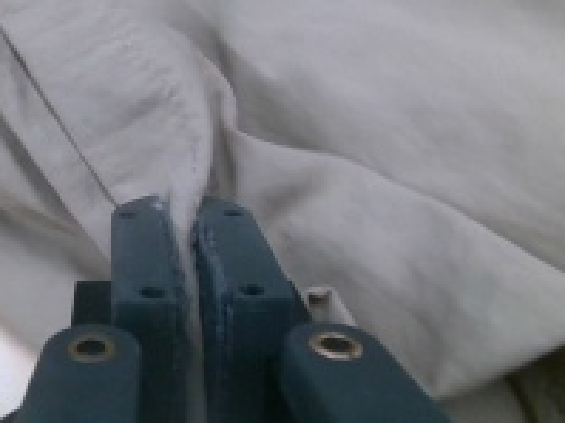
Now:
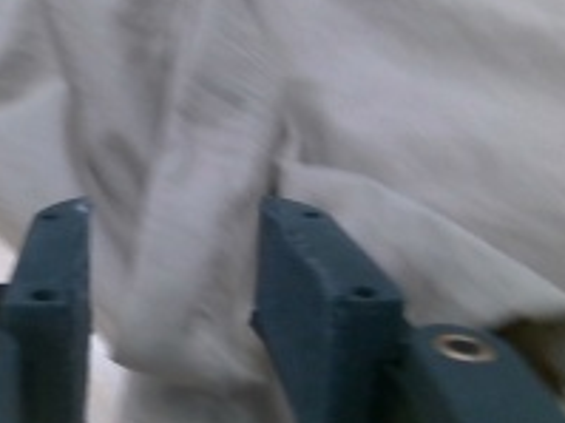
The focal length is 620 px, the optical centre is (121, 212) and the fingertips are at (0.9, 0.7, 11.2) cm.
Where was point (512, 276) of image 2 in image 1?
[560, 288]
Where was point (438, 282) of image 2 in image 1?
[460, 295]
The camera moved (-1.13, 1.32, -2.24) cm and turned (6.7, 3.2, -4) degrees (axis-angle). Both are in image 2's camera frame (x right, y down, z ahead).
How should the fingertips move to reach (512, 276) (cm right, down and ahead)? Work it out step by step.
Same point in image 1: (560, 288)
Lens distortion: small
Corrected for the turn = (560, 288) rotated by (-6.7, -3.2, 4) degrees = (511, 388)
Disparity in y = 388 − 276 = 112 px
Pixels from centre = 388 − 212 = 176 px
Depth = (focal length × move down − pixels from centre × move ahead) ÷ disparity = (620 × 1.32 − 176 × (-2.24)) ÷ 112 = (818.4 − (-394.24)) ÷ 112 = 1212.64 ÷ 112 = 10.8 cm
Right of the camera = (x − centre x) × depth ÷ focal length = (512 − 121) × 10.8 ÷ 620 = 6.8 cm
Down from the camera = (y − centre y) × depth ÷ focal length = (276 − 212) × 10.8 ÷ 620 = 1.1 cm
Offset = (right, down, depth) − fingertips = (6.8, 1.1, 10.8) − (0.9, 0.7, 11.2) = (5.9, 0.4, -0.4) cm
Is that point where the fingertips would close? no
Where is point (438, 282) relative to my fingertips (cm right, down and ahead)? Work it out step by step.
Same point in image 1: (460, 295)
Lens distortion: small
Corrected for the turn = (460, 295) rotated by (-6.7, -3.2, 4) degrees = (415, 389)
Disparity in y = 389 − 282 = 107 px
Pixels from centre = 389 − 212 = 177 px
Depth = (focal length × move down − pixels from centre × move ahead) ÷ disparity = (620 × 1.32 − 177 × (-2.24)) ÷ 107 = (818.4 − (-396.48)) ÷ 107 = 1214.88 ÷ 107 = 11.4 cm
Right of the camera = (x − centre x) × depth ÷ focal length = (438 − 121) × 11.4 ÷ 620 = 5.8 cm
Down from the camera = (y − centre y) × depth ÷ focal length = (282 − 212) × 11.4 ÷ 620 = 1.3 cm
Offset = (right, down, depth) − fingertips = (5.8, 1.3, 11.4) − (0.9, 0.7, 11.2) = (4.9, 0.6, 0.2) cm
Is that point where the fingertips would close? maybe
